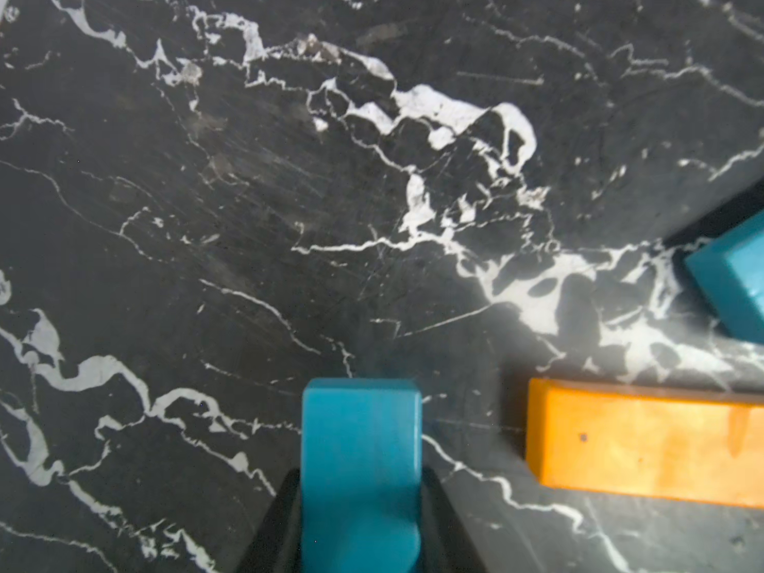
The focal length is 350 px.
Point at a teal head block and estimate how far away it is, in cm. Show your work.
Position in the image: (361, 416)
Endpoints: (301, 493), (419, 494)
Apparent size = sqrt((419 - 301)^2 + (494 - 493)^2) = 118 px
Real size: about 2.7 cm
Depth = focal length * real size / apparent size = 350 * 2.7 / 118 = 8.0 cm
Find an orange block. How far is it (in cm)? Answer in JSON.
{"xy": [654, 442], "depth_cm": 10.1}
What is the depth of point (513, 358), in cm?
11.8
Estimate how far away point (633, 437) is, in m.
0.10
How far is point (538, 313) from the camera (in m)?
0.12
